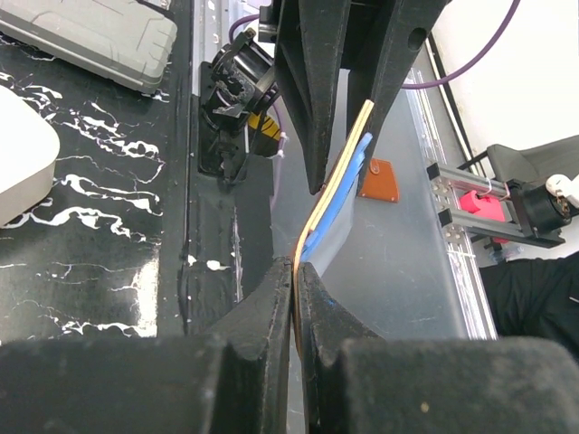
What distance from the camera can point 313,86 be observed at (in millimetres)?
173

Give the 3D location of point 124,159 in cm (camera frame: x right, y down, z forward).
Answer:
(-20.4, -7.1, 48.9)

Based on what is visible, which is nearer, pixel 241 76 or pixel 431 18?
pixel 431 18

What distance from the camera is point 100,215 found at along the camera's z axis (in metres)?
0.446

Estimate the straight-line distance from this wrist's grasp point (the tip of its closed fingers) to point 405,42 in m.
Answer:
0.106

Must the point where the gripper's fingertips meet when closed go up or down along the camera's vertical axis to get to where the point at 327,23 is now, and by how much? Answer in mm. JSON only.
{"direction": "up", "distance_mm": 98}

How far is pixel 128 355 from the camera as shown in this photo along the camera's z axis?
0.106ft

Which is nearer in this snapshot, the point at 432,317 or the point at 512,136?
the point at 432,317

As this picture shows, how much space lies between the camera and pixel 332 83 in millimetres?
173

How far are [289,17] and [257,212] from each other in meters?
0.385

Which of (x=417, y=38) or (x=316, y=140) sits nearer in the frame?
(x=417, y=38)

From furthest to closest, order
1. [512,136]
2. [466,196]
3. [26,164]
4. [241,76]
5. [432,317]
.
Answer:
[512,136], [466,196], [432,317], [241,76], [26,164]

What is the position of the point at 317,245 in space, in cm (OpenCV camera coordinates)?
(1.1, 1.1, 14.9)

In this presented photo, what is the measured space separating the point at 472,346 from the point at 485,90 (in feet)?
9.513

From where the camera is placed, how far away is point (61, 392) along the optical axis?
0.030 metres

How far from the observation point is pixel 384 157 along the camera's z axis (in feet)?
2.517

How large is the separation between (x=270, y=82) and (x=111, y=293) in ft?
0.993

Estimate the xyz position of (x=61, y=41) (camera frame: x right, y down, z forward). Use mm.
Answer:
(-270, -209, 469)

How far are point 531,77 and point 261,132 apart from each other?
90.46 inches

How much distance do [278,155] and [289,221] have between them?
116 millimetres

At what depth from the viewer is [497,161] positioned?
180.3 centimetres

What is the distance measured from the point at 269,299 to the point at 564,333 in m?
0.971

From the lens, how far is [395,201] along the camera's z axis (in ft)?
2.350

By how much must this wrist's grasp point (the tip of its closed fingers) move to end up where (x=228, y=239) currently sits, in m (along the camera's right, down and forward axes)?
(-0.081, 0.010, 0.371)

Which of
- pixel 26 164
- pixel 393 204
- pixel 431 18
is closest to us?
pixel 431 18

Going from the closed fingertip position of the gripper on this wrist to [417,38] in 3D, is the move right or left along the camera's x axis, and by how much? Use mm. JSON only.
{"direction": "right", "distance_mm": 54}

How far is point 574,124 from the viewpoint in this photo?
6.571 ft
